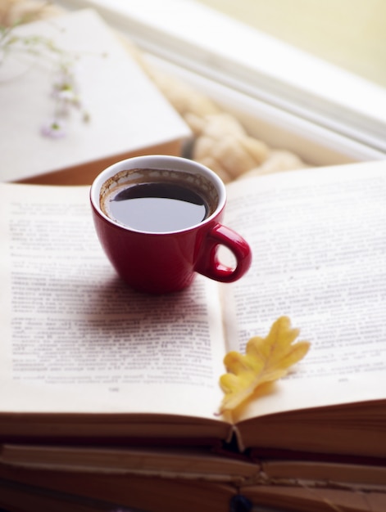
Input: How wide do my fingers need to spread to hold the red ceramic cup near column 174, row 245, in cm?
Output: approximately 9.2 cm
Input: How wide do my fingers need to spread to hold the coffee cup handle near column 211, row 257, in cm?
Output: approximately 2.6 cm
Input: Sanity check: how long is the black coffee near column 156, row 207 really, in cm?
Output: approximately 5.5 cm
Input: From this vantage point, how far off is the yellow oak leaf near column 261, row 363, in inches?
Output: approximately 20.1 in
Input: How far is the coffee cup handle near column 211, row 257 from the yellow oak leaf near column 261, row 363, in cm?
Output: approximately 6.6 cm
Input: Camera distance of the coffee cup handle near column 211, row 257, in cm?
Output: approximately 54.0 cm
